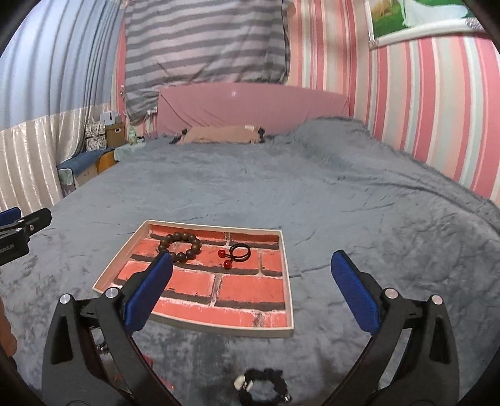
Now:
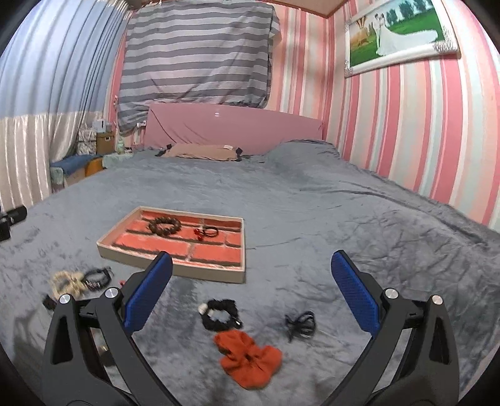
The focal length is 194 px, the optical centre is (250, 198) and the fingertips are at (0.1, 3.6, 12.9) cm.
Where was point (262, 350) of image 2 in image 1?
out of view
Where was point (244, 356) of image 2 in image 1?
out of view
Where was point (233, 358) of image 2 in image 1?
out of view
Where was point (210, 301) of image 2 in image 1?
[248, 372]
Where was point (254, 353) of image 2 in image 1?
out of view
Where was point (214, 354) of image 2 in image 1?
out of view
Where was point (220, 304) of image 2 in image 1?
[261, 375]
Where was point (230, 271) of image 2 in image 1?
[274, 330]
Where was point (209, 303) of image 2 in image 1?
[247, 374]
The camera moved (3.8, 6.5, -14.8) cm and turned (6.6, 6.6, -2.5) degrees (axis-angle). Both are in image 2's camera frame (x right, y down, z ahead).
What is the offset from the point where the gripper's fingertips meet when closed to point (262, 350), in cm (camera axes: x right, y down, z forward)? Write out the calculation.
In image 1: out of view, so can't triangulate
Estimated depth ≈ 19.3 cm
Right of the camera ≈ 1.7 cm
Down from the camera ≈ 19.6 cm
From the fingertips = (right, down, depth) - fingertips = (1.7, 19.6, 19.3) - (0.1, 3.6, 12.9) = (1.6, 16.0, 6.4) cm
Between the fingers? no
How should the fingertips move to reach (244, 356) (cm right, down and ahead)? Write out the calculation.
In image 1: out of view, so can't triangulate
Estimated depth ≈ 16.6 cm
Right of the camera ≈ -0.7 cm
Down from the camera ≈ 18.1 cm
From the fingertips = (right, down, depth) - fingertips = (-0.7, 18.1, 16.6) - (0.1, 3.6, 12.9) = (-0.8, 14.5, 3.7) cm
Between the fingers? no
